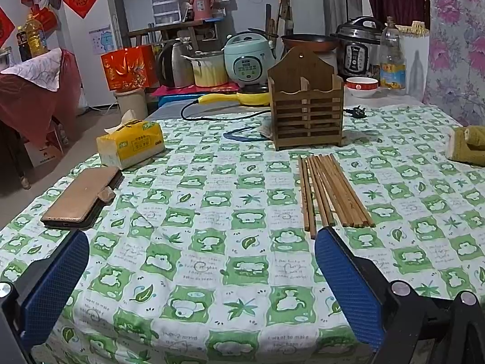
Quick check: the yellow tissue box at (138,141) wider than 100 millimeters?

no

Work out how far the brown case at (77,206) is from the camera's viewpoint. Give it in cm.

About 39.0 centimeters from the camera.

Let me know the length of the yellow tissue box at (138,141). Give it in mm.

Best guess, 144 millimeters.

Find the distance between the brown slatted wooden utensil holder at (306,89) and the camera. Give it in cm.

The camera is 49.6 centimeters from the brown slatted wooden utensil holder at (306,89).

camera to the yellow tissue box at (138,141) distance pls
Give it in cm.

Its depth is about 55.1 centimeters.

